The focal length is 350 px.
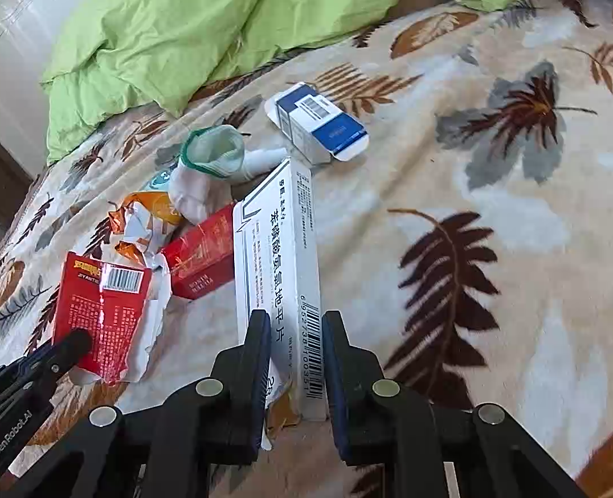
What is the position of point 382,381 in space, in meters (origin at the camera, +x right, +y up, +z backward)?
(0.019, -0.033, -0.082)

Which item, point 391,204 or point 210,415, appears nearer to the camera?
point 210,415

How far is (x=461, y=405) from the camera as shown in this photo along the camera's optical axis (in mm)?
134

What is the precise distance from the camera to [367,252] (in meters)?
0.215

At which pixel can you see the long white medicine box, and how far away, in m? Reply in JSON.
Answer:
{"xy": [280, 249], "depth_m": 0.136}

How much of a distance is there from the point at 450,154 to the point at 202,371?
9.03 inches

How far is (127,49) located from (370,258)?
1.864ft

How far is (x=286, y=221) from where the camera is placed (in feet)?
0.454

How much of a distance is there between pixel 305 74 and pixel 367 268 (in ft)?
1.090

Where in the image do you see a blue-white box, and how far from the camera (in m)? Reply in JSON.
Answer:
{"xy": [321, 125], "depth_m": 0.269}

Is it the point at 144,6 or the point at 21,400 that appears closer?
the point at 21,400

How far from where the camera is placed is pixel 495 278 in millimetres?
165

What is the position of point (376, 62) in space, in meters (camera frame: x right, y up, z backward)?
(0.087, 0.223, -0.374)

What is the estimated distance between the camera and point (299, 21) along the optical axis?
0.476 m

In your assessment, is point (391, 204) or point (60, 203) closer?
point (391, 204)

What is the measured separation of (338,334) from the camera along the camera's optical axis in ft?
0.343

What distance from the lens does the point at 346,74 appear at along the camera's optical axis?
383mm

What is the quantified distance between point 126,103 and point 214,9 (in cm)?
23.6

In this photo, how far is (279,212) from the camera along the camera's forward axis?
0.477ft
